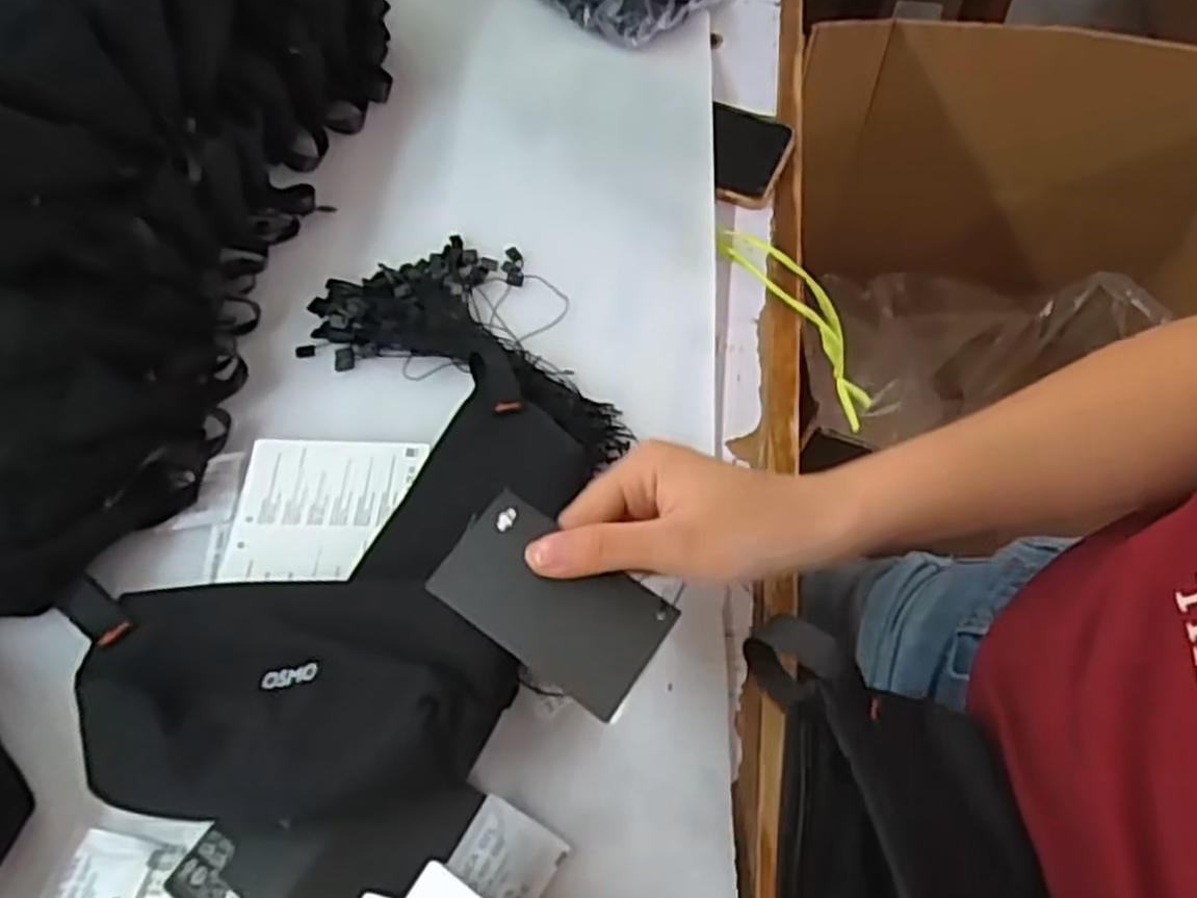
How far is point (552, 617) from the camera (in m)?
0.321
